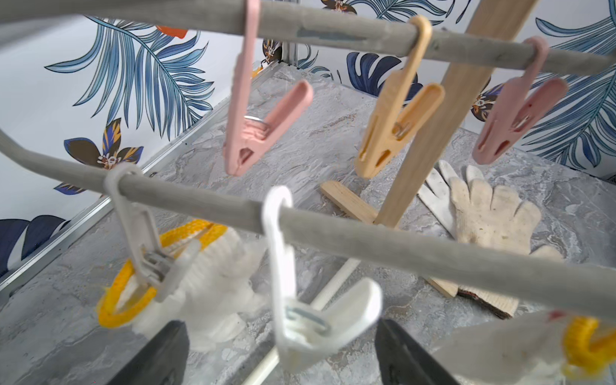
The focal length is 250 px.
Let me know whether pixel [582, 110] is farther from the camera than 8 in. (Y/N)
Y

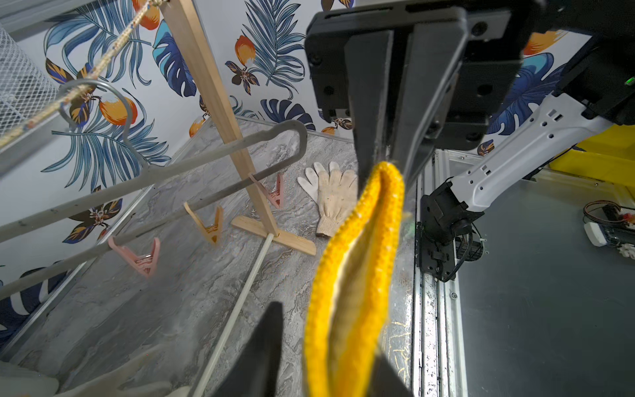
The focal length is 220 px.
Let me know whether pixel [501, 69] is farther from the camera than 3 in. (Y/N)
Y

